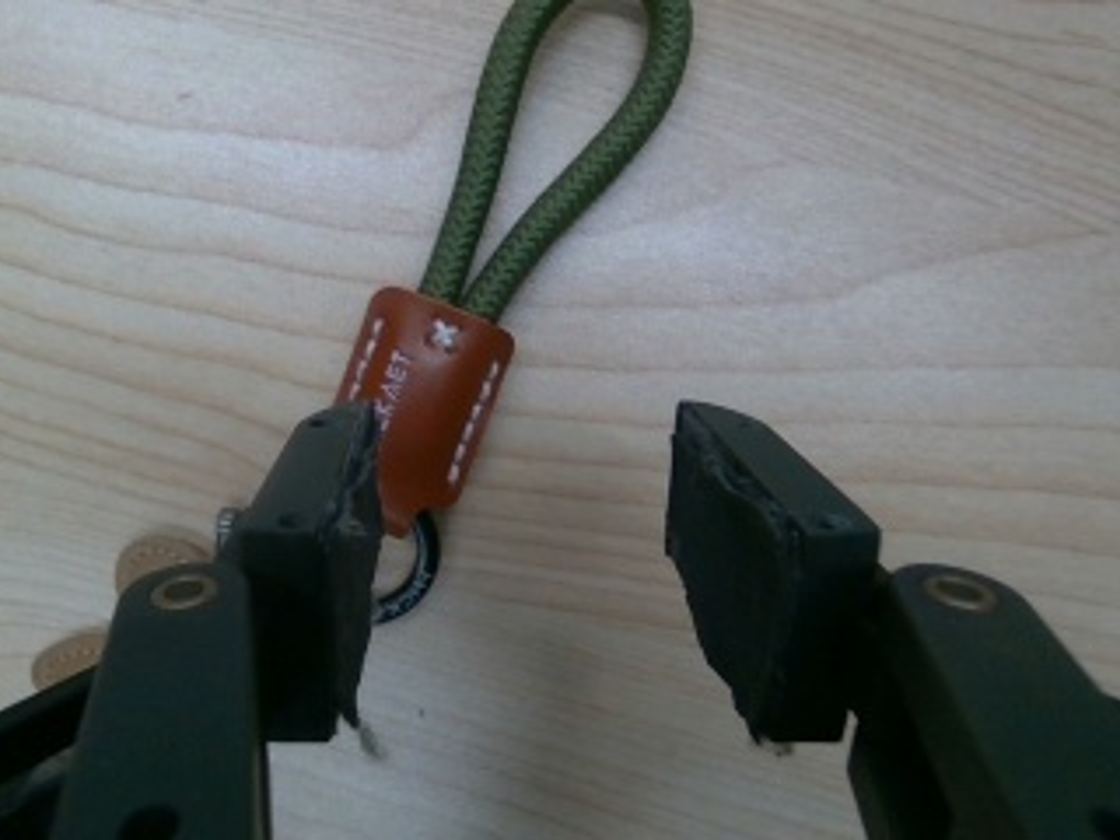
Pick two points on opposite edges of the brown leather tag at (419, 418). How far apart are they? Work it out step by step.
Actual size ≈ 2.4 cm
Edges: (342, 390), (477, 439)
Size in pixels = √((477 − 342)² + (439 − 390)²) = 144 px
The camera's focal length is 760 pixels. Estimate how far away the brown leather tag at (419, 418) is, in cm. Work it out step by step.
Distance from the camera = focal length × actual size ÷ size in pixels = 760 × 2.4 ÷ 144 = 12.7 cm
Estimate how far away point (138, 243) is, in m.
0.136
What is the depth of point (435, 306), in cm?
12.1
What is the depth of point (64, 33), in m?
0.134
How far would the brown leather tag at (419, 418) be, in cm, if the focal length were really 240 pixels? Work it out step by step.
Distance from the camera = focal length × actual size ÷ size in pixels = 240 × 2.4 ÷ 144 = 4.0 cm
